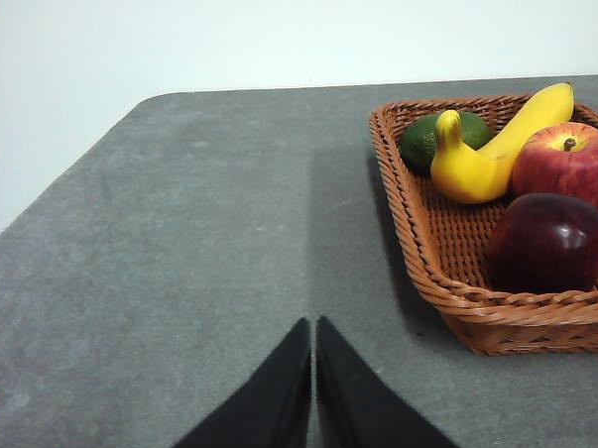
Is the point at 561,8 nearer to the camera than the point at 1,269, or the other way round?
=> The point at 1,269
Is the point at 500,48 nearer to the camera than the point at 417,106, or the other way round?
=> The point at 417,106
Give the depth of the point at 457,297 relative to the camera.
=> About 8.2 inches
